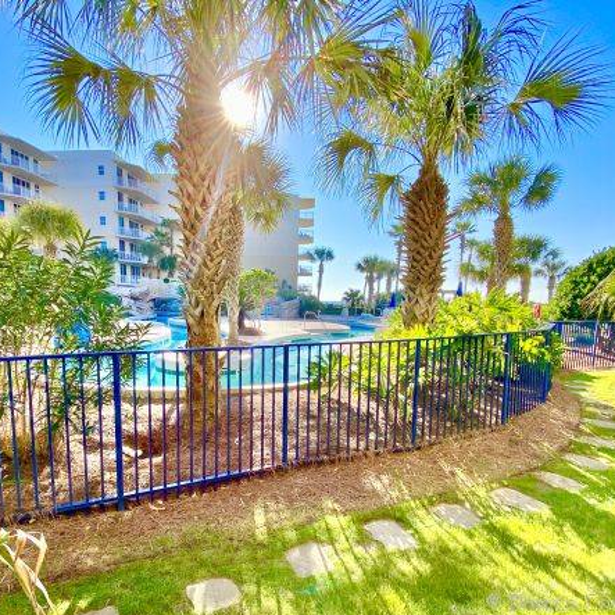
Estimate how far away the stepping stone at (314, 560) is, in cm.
275.4
